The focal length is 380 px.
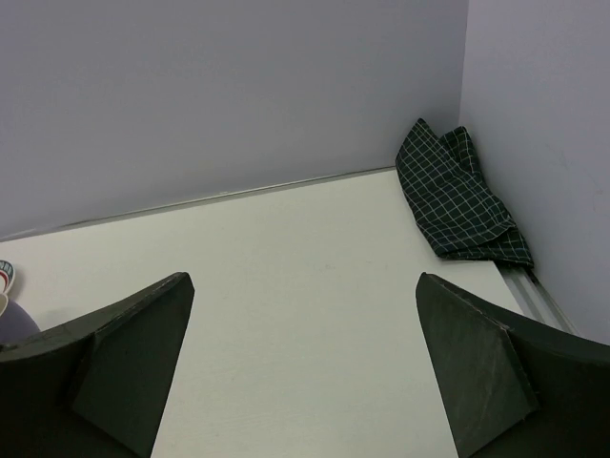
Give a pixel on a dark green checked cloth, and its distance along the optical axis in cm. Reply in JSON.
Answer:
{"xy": [456, 200], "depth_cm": 61.8}

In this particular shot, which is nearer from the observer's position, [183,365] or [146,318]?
[146,318]

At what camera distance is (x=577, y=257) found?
46.5cm

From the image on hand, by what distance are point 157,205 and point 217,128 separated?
0.821 ft

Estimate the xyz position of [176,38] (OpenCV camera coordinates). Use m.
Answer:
(-0.208, -0.315, 0.620)

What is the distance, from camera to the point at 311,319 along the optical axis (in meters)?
0.532

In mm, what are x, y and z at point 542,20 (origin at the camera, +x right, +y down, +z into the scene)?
(292, -251, 450)

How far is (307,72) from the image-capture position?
672 millimetres

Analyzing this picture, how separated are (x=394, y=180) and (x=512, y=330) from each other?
67.4 centimetres

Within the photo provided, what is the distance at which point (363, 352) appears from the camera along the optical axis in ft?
1.575

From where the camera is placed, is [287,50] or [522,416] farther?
[287,50]

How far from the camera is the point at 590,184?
42.2 cm

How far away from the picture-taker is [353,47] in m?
0.649

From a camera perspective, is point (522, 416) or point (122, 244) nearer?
point (522, 416)

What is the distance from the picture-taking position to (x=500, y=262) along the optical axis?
556 mm

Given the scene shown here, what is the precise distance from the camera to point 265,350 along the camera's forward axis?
0.509 metres

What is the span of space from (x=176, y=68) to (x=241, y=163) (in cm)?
22.2

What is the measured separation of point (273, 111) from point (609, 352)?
2.307 feet
